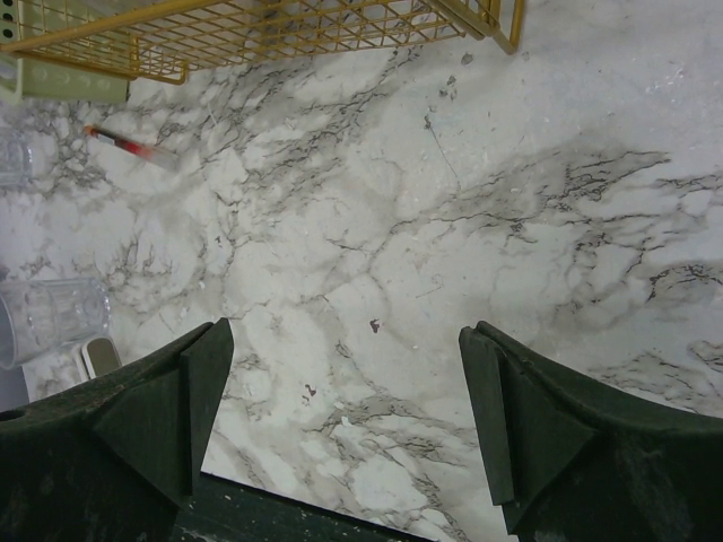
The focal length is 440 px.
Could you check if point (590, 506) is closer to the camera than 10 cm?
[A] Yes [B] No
[A]
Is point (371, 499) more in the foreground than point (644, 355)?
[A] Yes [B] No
[B]
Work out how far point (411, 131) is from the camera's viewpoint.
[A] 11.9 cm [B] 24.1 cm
[B]
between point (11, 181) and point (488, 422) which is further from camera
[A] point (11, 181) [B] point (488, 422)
[A]
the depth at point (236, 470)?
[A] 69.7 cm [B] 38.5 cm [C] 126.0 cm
[B]
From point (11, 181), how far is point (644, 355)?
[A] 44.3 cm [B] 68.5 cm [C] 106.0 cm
[B]
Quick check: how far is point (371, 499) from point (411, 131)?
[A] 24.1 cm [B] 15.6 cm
[A]
